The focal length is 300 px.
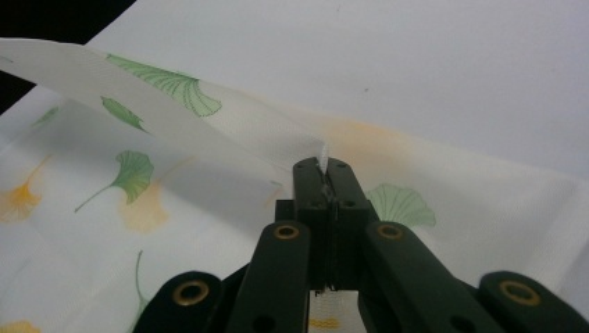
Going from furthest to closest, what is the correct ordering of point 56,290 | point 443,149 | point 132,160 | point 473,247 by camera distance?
point 132,160 > point 56,290 > point 443,149 > point 473,247

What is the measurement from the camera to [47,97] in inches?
12.27

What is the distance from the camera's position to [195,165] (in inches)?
8.02

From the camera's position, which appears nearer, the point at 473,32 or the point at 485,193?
the point at 485,193

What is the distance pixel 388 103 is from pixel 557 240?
106 millimetres

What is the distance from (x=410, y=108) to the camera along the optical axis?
0.588 ft

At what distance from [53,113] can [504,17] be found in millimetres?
390

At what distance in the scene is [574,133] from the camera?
14.4 centimetres

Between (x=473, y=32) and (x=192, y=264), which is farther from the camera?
(x=473, y=32)

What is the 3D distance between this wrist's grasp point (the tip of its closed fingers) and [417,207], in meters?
0.063

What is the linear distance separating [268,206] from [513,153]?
0.419 ft

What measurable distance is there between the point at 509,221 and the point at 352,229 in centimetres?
9.4

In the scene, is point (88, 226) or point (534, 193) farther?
point (88, 226)

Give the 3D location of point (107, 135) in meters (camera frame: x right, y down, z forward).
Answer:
(-0.156, -0.026, 0.251)

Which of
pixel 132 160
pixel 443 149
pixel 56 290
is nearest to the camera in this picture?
pixel 443 149

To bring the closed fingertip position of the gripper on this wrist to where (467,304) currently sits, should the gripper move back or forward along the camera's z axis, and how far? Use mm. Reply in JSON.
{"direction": "back", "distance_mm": 61}

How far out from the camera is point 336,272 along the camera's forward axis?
0.082 metres

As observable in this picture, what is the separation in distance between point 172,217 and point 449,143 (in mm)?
165

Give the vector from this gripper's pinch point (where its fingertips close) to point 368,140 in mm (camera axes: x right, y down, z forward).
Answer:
(35, -21, 63)

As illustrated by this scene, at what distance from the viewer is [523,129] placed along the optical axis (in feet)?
0.501

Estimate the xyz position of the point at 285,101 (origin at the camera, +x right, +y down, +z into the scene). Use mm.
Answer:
(-6, -45, 212)

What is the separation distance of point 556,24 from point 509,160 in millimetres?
109

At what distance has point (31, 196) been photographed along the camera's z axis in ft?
0.775

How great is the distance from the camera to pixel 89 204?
0.697ft

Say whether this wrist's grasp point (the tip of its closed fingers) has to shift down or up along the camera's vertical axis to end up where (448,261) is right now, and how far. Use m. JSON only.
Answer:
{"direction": "down", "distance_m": 0.035}

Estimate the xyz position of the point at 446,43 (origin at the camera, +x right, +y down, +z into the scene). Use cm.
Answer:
(10.2, -8.2, 20.0)

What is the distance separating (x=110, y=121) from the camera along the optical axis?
0.260 meters
